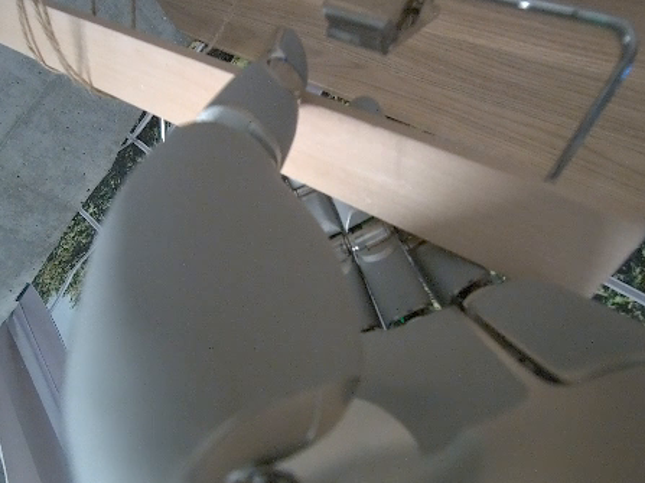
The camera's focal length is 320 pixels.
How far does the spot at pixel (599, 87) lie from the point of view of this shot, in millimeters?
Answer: 311 millimeters.
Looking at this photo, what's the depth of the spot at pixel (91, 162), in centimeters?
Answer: 78.8 centimeters.
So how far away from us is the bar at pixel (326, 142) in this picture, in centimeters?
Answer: 12.6 centimeters.
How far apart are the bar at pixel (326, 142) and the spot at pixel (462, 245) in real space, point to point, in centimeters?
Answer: 6.2 centimeters.
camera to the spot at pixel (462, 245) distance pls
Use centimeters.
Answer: 12.2 centimeters.
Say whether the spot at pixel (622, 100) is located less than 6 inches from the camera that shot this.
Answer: No.
